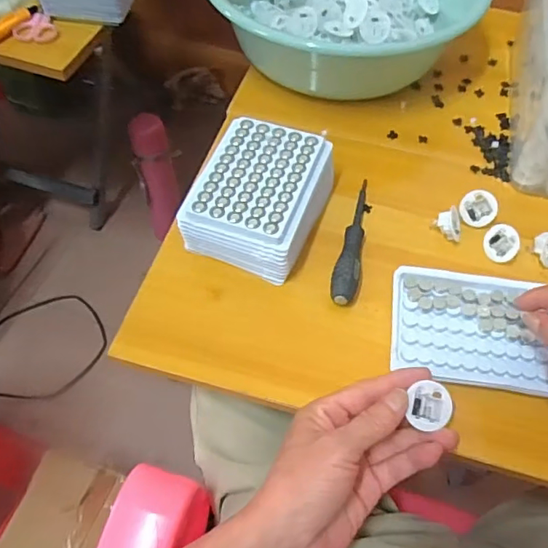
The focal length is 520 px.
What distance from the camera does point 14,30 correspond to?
1.939ft

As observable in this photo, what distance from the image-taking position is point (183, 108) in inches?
45.72

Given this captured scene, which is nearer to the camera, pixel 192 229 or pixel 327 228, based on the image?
pixel 192 229

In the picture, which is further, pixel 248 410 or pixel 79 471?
pixel 79 471

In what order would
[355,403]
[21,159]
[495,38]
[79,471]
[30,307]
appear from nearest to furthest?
[355,403] → [495,38] → [79,471] → [30,307] → [21,159]

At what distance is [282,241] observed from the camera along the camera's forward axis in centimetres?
41.0

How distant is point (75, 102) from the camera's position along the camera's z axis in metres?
1.18

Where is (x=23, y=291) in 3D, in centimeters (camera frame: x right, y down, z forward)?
(-44.8, 3.2, 94.9)

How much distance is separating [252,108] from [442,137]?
19.8 centimetres

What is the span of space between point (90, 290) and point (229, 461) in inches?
27.31

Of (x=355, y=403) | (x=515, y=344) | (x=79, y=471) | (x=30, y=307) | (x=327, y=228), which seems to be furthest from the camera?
(x=30, y=307)

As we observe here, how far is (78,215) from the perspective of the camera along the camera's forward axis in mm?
1069

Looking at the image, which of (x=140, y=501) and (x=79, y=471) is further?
(x=79, y=471)

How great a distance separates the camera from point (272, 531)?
296mm

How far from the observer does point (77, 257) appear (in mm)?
1017

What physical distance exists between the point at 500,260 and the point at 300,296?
0.594ft

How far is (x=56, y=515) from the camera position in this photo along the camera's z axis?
651mm

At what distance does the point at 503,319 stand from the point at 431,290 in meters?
0.06

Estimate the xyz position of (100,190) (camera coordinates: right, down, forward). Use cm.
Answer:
(-33.0, -15.9, 100.9)

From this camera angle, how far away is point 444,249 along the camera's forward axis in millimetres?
469

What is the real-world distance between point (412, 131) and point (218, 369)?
31.9 centimetres

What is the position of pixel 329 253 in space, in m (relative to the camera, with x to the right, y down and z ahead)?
(0.049, -0.018, 0.461)

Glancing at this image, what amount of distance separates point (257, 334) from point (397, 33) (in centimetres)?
35.4
